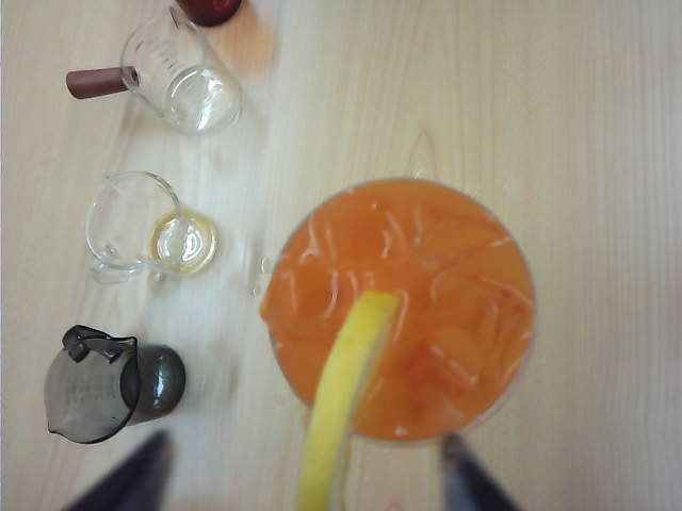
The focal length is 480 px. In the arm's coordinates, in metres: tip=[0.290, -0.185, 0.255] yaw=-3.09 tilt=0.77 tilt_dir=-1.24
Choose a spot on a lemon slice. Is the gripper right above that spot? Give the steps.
Lemon slice: at (360, 340)
Spot straight below the gripper: (302, 450)
Error right in the image ≈ 0.013 m
Error up in the image ≈ 0.020 m
Image right, in the arm's axes = (cos(yaw), sin(yaw)) = (cos(-3.09), sin(-3.09)) = (-0.999, -0.052)
Image up, in the arm's axes = (-sin(yaw), cos(yaw)) = (0.052, -0.999)
Move = error right · image right + error up · image up = 0.013 · (-0.999, -0.052) + 0.020 · (0.052, -0.999) = (-0.012, -0.021) m
Target = tip + move = (0.290, -0.185) + (-0.012, -0.021) = (0.278, -0.206) m
Length of the move = √((-0.012)² + (-0.021)²) = 0.024 m
Lined up (within 0.02 m)? 0.024 ≥ 0.02, so no
